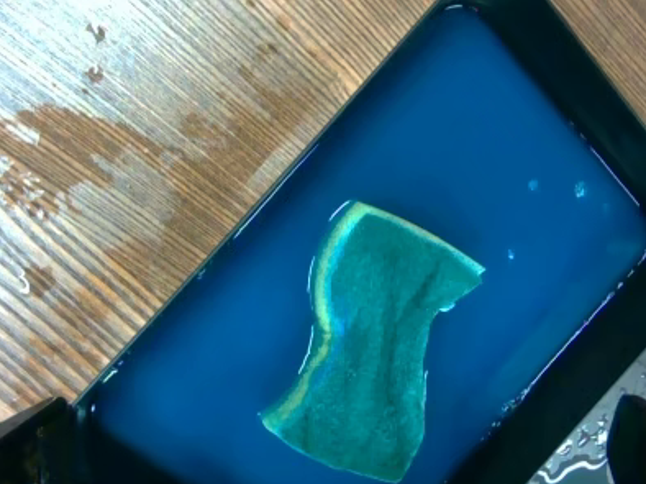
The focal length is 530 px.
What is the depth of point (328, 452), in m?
0.236
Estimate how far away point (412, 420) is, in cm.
24.3
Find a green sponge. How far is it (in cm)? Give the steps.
Location: (394, 276)
Endpoints: (326, 462), (413, 225)
Size in pixels = √((413 - 326)² + (462 - 225)²) = 252 px
Actual size ≈ 11.2 cm
Depth = focal length × actual size / size in pixels = 530 × 11.2 / 252 = 23.6 cm
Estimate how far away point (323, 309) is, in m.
0.230
